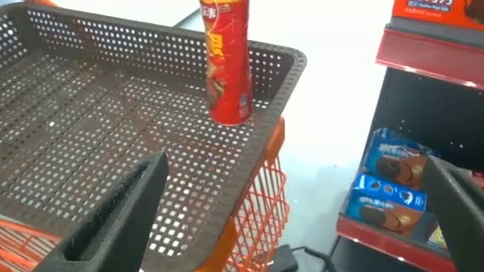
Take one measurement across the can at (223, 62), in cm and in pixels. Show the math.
Actual size ≈ 4.9 cm
Edge pixels: (207, 63), (248, 61)
Size in pixels = sqrt((248 - 207)^2 + (63 - 61)^2) = 41 px
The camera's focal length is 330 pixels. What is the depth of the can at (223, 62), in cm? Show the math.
Depth = focal length * actual size / size in pixels = 330 * 4.9 / 41 = 39.4 cm
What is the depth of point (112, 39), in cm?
53.9
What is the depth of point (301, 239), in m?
1.236
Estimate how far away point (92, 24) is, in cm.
53.6
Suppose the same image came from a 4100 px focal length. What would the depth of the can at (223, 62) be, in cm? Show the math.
Depth = focal length * actual size / size in pixels = 4100 * 4.9 / 41 = 490.0 cm
